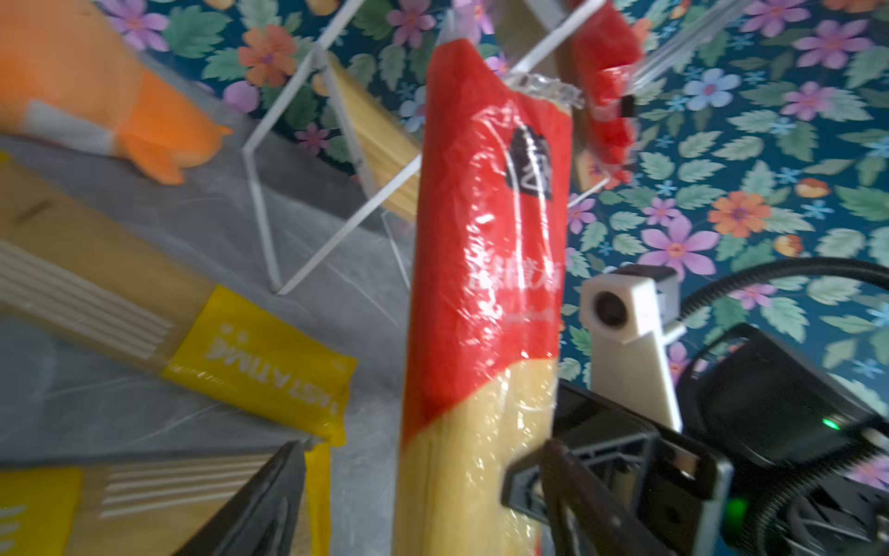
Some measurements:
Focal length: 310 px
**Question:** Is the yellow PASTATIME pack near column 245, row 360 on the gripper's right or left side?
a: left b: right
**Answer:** a

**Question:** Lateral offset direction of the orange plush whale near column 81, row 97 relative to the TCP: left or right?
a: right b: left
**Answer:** b

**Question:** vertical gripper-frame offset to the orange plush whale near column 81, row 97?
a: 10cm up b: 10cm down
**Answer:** a

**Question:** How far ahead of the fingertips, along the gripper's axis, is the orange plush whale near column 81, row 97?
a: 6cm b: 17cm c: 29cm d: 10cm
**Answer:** b

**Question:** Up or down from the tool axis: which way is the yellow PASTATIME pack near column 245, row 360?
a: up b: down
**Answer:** b

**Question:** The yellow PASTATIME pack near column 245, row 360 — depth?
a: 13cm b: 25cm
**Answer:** b

